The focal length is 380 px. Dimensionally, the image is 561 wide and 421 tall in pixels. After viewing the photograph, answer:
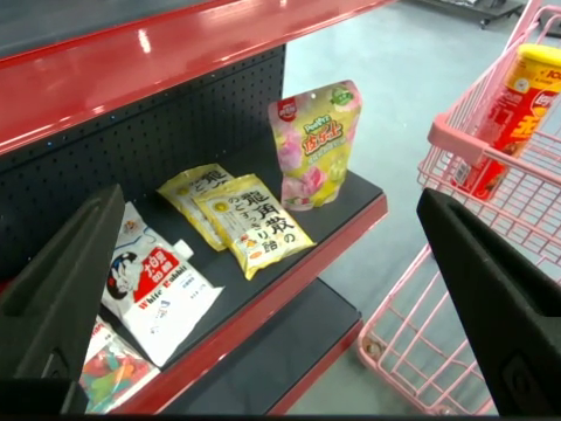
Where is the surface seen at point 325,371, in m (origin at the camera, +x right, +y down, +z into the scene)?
(0.111, 0.407, 0.964)

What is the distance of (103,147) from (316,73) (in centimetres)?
191.4

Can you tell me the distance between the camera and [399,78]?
7.525ft

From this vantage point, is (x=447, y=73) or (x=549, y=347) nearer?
(x=549, y=347)

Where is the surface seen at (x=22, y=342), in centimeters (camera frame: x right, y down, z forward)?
(-5.1, 2.6, 7.0)

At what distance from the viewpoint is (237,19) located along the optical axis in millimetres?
255

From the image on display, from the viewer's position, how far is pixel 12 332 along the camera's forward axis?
72 millimetres

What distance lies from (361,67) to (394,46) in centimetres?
40.2

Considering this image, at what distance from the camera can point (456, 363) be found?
0.993 meters

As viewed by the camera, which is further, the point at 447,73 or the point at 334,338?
the point at 447,73

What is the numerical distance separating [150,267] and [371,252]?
0.897 m

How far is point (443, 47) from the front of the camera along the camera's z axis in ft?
8.683

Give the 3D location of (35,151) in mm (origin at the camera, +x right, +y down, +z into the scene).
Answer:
(-348, -84, 510)

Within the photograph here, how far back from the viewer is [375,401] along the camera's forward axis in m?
0.937

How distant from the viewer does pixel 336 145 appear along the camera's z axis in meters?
0.658

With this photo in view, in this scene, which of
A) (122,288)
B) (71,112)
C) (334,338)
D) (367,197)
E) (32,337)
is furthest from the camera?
(334,338)

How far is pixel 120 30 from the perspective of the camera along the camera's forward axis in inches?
8.13

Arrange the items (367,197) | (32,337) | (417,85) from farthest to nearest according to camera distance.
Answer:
(417,85), (367,197), (32,337)

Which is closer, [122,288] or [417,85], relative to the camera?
[122,288]

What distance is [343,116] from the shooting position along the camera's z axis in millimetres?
640

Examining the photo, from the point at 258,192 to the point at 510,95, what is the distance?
39.2cm

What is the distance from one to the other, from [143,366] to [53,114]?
37.2cm

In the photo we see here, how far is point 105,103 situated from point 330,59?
244.0cm
